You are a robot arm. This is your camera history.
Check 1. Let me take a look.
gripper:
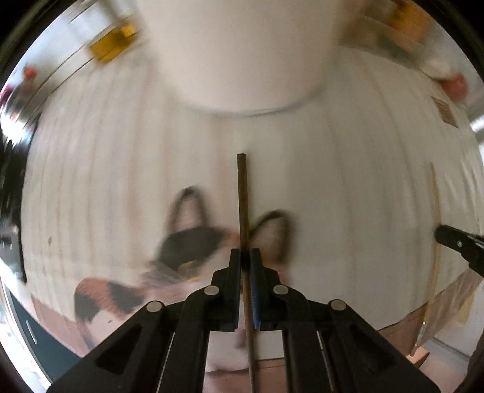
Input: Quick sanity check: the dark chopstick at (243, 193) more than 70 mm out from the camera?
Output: Yes.
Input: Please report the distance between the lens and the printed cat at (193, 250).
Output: 118 mm.
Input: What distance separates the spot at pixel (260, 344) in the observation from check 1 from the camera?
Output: 108 mm.
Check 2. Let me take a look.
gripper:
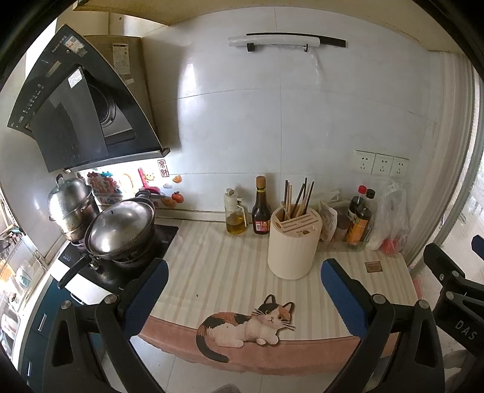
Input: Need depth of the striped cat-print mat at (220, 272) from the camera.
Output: 538 mm.
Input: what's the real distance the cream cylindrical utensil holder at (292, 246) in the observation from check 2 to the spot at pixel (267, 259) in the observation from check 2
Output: 175 mm.
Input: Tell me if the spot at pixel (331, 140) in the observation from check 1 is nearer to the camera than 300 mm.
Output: Yes.
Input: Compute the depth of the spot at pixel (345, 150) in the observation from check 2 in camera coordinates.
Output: 521 mm.
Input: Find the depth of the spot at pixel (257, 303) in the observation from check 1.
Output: 71 mm.
